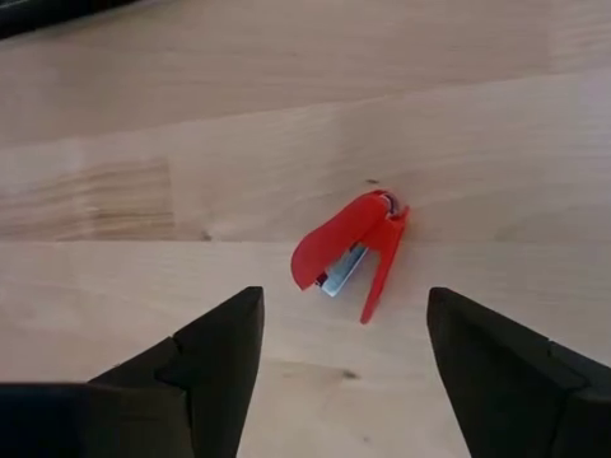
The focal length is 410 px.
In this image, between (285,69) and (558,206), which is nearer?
(558,206)

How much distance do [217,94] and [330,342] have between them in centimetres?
10.2

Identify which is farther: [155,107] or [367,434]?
[155,107]

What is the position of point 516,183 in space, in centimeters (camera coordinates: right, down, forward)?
(6.2, -1.3, 12.0)

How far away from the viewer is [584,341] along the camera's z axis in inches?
4.62

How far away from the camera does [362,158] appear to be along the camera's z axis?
0.451 feet

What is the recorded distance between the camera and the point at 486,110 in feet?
0.397

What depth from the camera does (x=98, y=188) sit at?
18.7 cm

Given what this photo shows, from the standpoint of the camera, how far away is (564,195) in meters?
0.115

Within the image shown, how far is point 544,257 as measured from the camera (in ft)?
0.391

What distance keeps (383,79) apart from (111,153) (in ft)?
0.401

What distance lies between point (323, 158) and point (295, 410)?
3.81 inches

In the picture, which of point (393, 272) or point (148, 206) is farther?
point (148, 206)

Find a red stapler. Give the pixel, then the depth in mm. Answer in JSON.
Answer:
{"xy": [350, 255], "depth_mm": 134}

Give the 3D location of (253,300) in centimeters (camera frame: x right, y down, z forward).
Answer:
(-1.2, 1.6, 9.4)

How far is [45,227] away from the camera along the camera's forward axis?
20.5cm

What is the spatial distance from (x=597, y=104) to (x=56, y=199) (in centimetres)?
22.0

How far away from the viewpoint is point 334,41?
0.448ft
